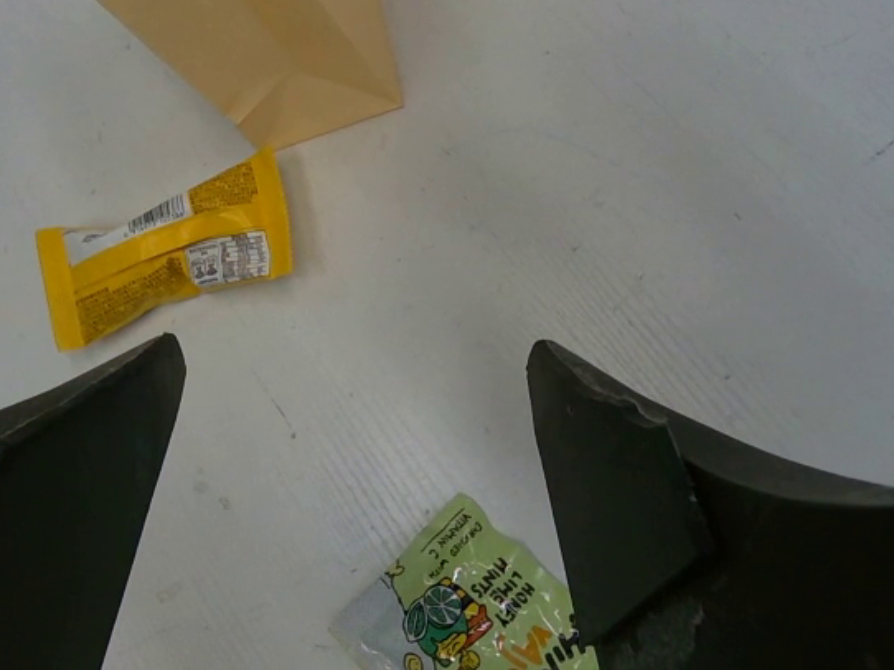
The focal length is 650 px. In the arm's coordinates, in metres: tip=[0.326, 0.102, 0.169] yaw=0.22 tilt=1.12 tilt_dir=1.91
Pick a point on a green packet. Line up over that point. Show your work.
Green packet: pixel (467, 599)
Going straight down, the gripper lands at: (449, 392)
Gap right in the picture ≈ 0.007 m
Gap up in the picture ≈ -0.086 m
Picture right, in the arm's axes = (cos(yaw), sin(yaw)) = (cos(0.22), sin(0.22)) = (0.976, 0.218)
Picture up, in the arm's axes = (-sin(yaw), cos(yaw)) = (-0.218, 0.976)
Move = gap right × picture right + gap up × picture up = 0.007 × (0.976, 0.218) + (-0.086) × (-0.218, 0.976) = (0.026, -0.082) m
Goal = tip + move = (0.326, 0.102) + (0.026, -0.082) = (0.352, 0.020) m
Length of the move = √(0.026² + (-0.082)²) = 0.086 m
Lined up to begin with (within 0.02 m)? 0.086 ≥ 0.02, so no
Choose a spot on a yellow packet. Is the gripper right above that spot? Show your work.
Yellow packet: pixel (218, 236)
Going straight down, the gripper lands at: (449, 392)
Gap right in the picture ≈ -0.108 m
Gap up in the picture ≈ 0.074 m
Picture right, in the arm's axes = (cos(yaw), sin(yaw)) = (cos(0.22), sin(0.22)) = (0.976, 0.218)
Picture up, in the arm's axes = (-sin(yaw), cos(yaw)) = (-0.218, 0.976)
Move = gap right × picture right + gap up × picture up = -0.108 × (0.976, 0.218) + 0.074 × (-0.218, 0.976) = (-0.122, 0.049) m
Goal = tip + move = (0.326, 0.102) + (-0.122, 0.049) = (0.204, 0.151) m
Length of the move = √((-0.122)² + 0.049²) = 0.131 m
Lined up (within 0.02 m)? 0.131 ≥ 0.02, so no
